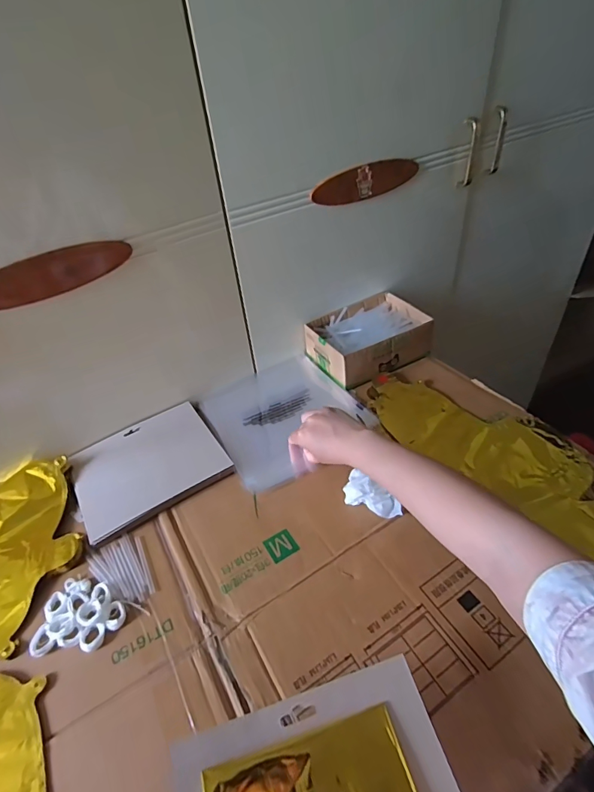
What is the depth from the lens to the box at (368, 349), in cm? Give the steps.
Opposite edges: (313, 363), (427, 314)
Actual span across the line of sight ≈ 21.5 cm
Apparent span = sqrt((427 - 313)^2 + (363 - 314)^2) = 124 px
Focal length ≈ 430 px
Depth = focal length * actual span / apparent span = 430 * 21.5 / 124 = 74.6 cm
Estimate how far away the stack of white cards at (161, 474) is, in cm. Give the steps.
Opposite edges: (79, 518), (219, 443)
Actual span across the line of sight ≈ 22.4 cm
Apparent span = sqrt((219 - 79)^2 + (518 - 443)^2) = 159 px
Depth = focal length * actual span / apparent span = 430 * 22.4 / 159 = 60.6 cm
